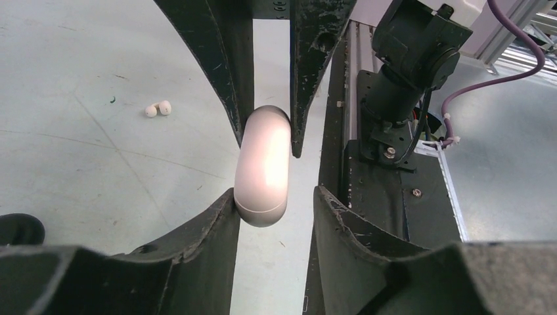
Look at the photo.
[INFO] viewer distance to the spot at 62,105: 12.1 inches
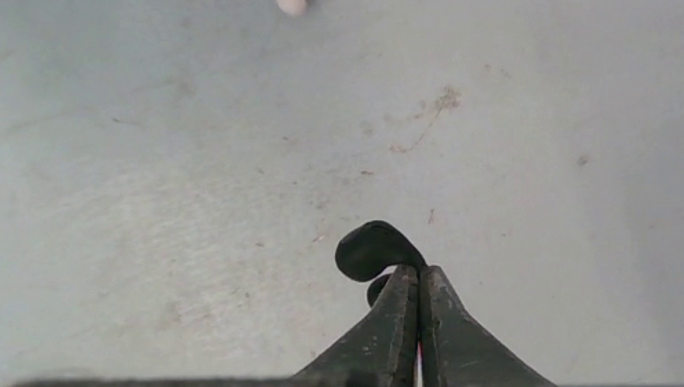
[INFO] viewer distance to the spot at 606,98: 10.7 inches
